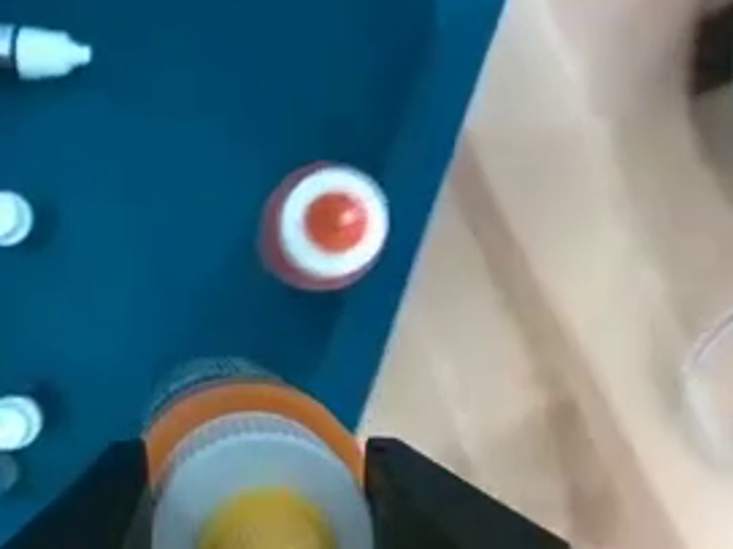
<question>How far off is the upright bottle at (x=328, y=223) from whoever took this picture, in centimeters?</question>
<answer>22.6 centimeters</answer>
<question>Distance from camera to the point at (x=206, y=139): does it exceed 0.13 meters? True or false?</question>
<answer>true</answer>
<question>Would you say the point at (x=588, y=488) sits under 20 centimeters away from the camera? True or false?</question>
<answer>false</answer>
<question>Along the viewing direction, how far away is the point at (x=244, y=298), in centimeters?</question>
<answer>32.1 centimeters</answer>
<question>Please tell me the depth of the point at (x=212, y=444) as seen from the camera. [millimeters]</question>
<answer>100 millimeters</answer>
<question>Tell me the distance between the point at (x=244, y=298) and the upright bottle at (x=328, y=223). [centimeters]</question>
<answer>10.4 centimeters</answer>
